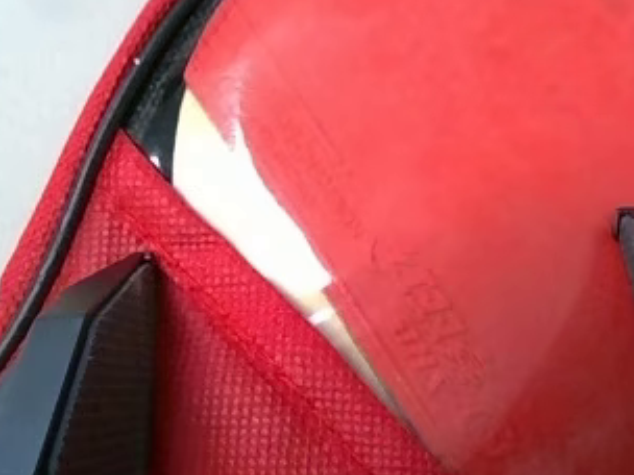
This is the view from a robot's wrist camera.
Find the depth of the spot at (178, 53).
=> ~13.3 cm
I'm wondering how far the spot at (134, 332) is from the spot at (94, 53).
=> ~5.8 cm
In three-dimensional space, how far apart are the spot at (36, 192) and the spot at (5, 253)?
=> ~1.1 cm
Of the two, the spot at (94, 53) and the spot at (134, 332), which one is farther back?
=> the spot at (94, 53)
How much distance separates the camera from the spot at (1, 298)?
=> ~13.3 cm
